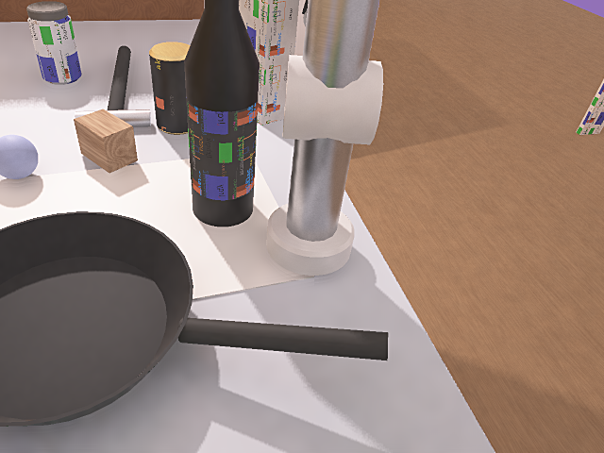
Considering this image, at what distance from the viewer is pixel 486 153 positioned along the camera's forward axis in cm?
270.8

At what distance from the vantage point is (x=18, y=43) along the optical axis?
953 millimetres

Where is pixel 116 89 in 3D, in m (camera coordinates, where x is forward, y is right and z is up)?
(0.775, -0.308, 0.228)

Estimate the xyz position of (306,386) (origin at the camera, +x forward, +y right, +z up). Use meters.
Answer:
(0.420, 0.003, -0.140)

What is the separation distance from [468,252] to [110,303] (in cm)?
181.2

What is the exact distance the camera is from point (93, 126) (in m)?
0.61

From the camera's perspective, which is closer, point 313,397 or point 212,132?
point 313,397

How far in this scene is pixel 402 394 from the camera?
426 millimetres

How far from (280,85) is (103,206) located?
33.9 cm

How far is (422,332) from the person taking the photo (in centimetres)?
48.1

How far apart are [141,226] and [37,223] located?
0.11m

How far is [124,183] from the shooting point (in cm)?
61.6

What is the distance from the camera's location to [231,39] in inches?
17.48

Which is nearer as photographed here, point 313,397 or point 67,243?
point 313,397

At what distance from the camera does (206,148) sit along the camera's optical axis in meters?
0.50

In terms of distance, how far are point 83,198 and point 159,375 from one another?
0.28m
